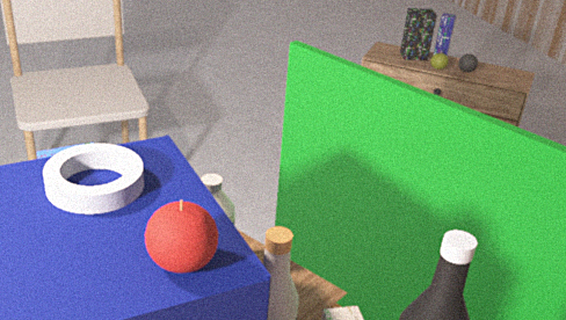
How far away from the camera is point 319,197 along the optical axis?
1460 millimetres

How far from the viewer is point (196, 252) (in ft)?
2.022

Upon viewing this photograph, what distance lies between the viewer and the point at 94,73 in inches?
99.07

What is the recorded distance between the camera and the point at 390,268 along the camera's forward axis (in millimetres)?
1386

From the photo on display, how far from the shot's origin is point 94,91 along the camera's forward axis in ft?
7.848

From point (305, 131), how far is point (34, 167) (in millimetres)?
722

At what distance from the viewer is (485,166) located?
45.51 inches

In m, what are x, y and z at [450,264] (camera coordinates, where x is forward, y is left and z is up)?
(0.651, -0.158, -0.100)

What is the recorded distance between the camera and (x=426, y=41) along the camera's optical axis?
2567mm

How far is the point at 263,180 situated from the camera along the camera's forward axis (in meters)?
2.822

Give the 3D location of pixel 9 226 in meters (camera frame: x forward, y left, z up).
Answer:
(0.689, 0.285, -0.069)

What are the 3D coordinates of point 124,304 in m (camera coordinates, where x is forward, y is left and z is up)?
(0.605, 0.144, -0.131)

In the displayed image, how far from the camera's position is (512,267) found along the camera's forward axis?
118.5cm
